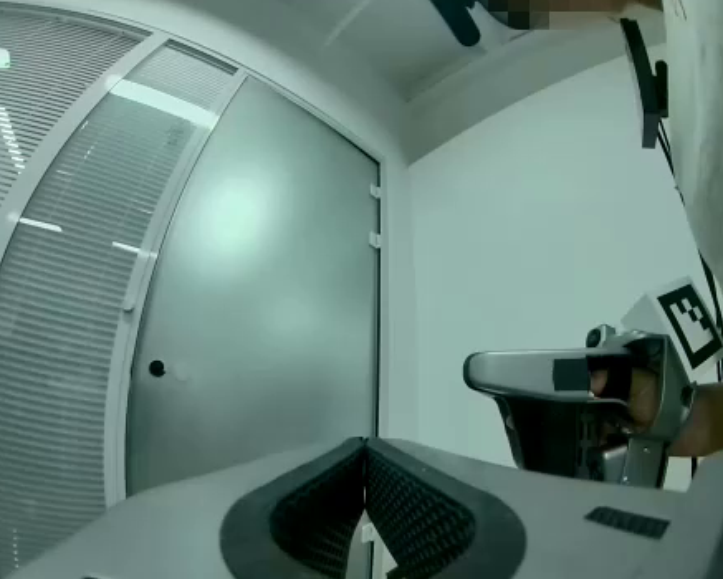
<question>Quick one: depth of the small round fitting near x=159, y=368?
Options: 20 in | 11 in</question>
<answer>20 in</answer>
<question>What depth does the camera see pixel x=283, y=303 at?
Options: 48 in | 32 in</question>
<answer>32 in</answer>
<question>Distance of pixel x=432, y=287 from the lens?
Options: 48 in | 83 in | 27 in</question>
<answer>48 in</answer>
<question>How far away does pixel x=325, y=222 sit from the point where this was shot?
Options: 133 in | 73 in | 41 in</question>
<answer>41 in</answer>
